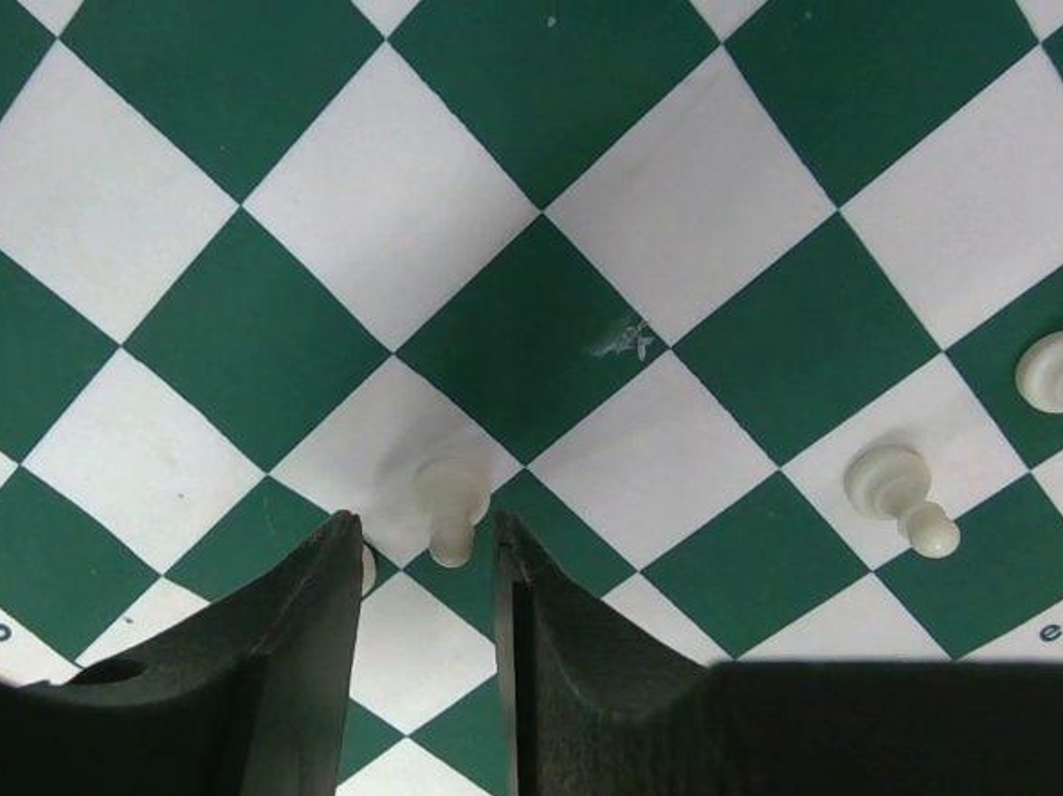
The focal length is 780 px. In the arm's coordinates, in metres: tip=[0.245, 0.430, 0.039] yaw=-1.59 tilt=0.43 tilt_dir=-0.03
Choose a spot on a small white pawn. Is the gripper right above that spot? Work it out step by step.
Small white pawn: pixel (890, 472)
Spot straight below the gripper: (425, 524)
Gap right in the picture ≈ 0.092 m
Gap up in the picture ≈ 0.009 m
Picture right, in the arm's axes = (cos(yaw), sin(yaw)) = (cos(-1.59), sin(-1.59)) = (-0.019, -1.000)
Picture up, in the arm's axes = (-sin(yaw), cos(yaw)) = (1.000, -0.019)
Move = gap right × picture right + gap up × picture up = 0.092 × (-0.019, -1.000) + 0.009 × (1.000, -0.019) = (0.007, -0.092) m
New position = tip + move = (0.245, 0.430) + (0.007, -0.092) = (0.252, 0.338) m
Distance to move = √(0.007² + (-0.092)²) = 0.092 m
Lined up (within 0.02 m)? 0.092 ≥ 0.02, so no
